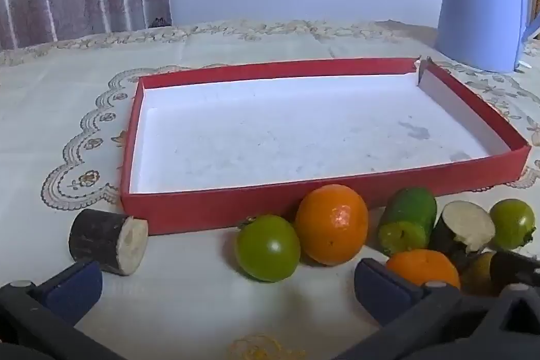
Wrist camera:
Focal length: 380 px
Suppose the blue kettle stays put and the tomato at column 266, row 246 is blown toward it. Would the tomato at column 266, row 246 drift to the right in the photo?
Answer: Yes
If someone named the wrong side of the tomato at column 266, row 246 for the blue kettle from the camera's view, which side would a correction say: right or left?
Answer: Right
By the rule that equal-sized things look smaller with distance, which of two equal-sized objects at these positions would seem smallest, the blue kettle or the tomato at column 266, row 246?
Answer: The blue kettle
